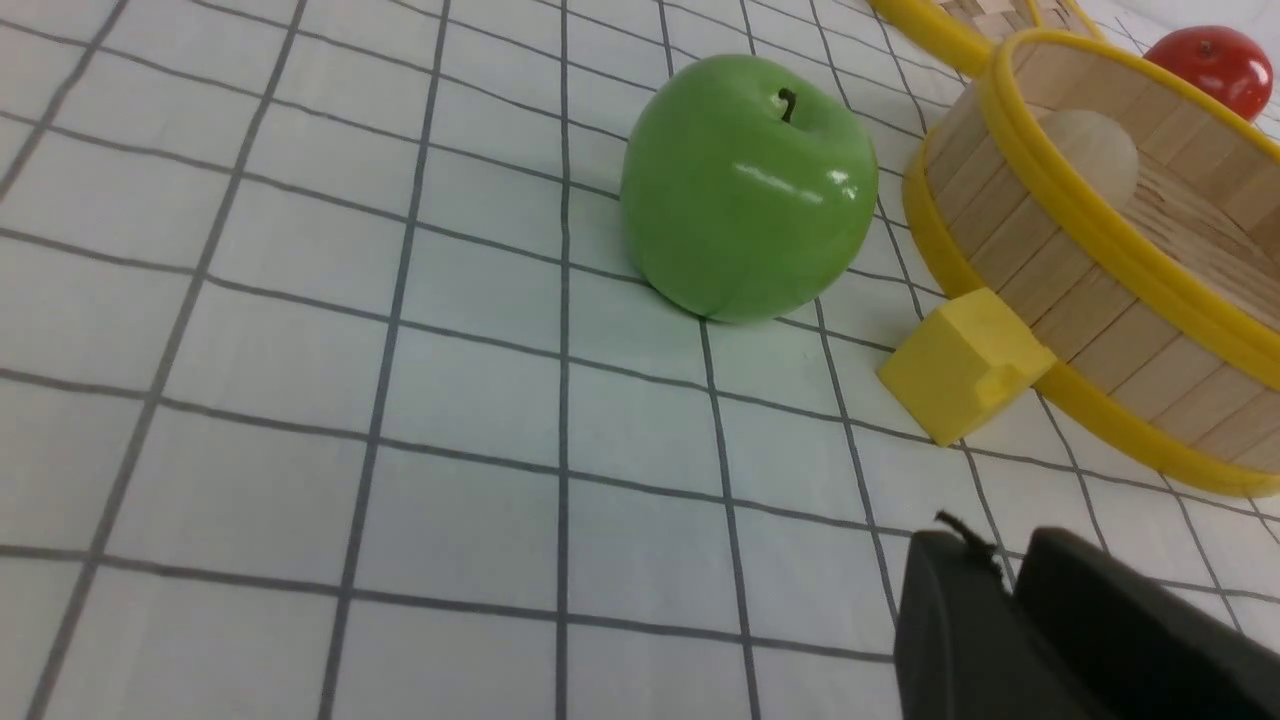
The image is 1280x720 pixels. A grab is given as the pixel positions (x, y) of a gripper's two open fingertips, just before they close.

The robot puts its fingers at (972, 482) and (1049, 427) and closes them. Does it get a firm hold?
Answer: No

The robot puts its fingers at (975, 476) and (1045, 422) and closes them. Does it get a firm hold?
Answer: No

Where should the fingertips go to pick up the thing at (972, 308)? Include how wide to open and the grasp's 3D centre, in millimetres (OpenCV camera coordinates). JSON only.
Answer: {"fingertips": [[905, 301], [1025, 461]], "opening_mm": 69, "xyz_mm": [109, 2, 310]}

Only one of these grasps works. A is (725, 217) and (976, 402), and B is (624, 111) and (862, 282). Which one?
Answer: B

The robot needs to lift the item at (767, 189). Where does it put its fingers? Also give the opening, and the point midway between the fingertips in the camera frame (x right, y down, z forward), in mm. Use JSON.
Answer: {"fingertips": [[614, 115], [868, 279]], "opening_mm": 90, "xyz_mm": [29, -52, 268]}

